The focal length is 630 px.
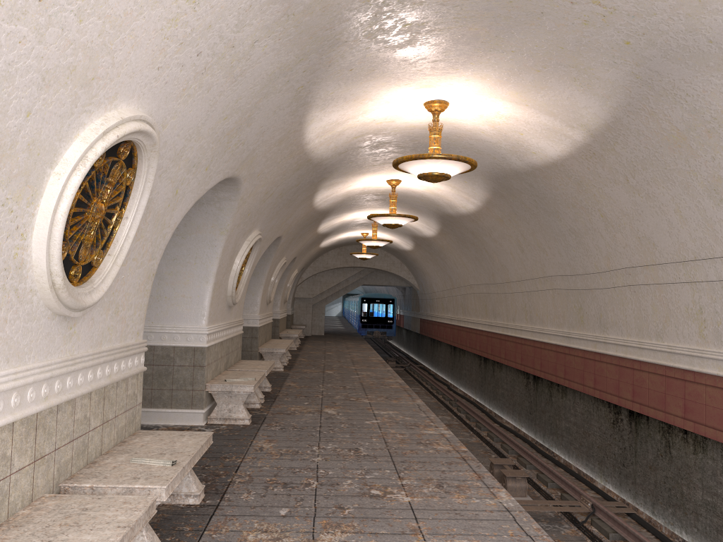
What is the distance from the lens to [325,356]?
18116mm

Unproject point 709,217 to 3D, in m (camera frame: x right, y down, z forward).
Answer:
(3.43, -0.53, 6.17)

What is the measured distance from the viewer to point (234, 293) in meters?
9.18

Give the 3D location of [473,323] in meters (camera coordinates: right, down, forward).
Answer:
(3.11, 1.46, 17.41)

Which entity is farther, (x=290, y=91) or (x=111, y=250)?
(x=290, y=91)

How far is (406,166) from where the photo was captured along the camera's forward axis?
7.35 m

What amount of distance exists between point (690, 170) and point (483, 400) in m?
11.3

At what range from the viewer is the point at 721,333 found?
254 inches

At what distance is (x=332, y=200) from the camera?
1312 centimetres

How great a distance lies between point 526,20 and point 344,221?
506 inches

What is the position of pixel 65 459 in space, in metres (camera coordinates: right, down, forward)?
(-1.74, 1.10, 3.67)

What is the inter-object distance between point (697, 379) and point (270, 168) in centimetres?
536

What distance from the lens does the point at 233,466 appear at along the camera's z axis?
19.6 ft

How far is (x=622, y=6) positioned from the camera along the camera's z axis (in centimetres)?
469

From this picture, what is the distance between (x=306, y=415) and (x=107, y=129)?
6.20 metres

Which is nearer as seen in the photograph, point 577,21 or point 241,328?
point 577,21

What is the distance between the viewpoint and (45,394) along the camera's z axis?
3370mm

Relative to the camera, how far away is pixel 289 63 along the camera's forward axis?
4934mm

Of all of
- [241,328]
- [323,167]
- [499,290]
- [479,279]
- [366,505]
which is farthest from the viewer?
[479,279]

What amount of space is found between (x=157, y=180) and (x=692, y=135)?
15.2ft

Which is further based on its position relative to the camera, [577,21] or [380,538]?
[577,21]

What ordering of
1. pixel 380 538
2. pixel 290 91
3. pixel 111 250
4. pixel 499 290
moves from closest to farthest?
pixel 111 250, pixel 380 538, pixel 290 91, pixel 499 290

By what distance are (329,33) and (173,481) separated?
339 centimetres
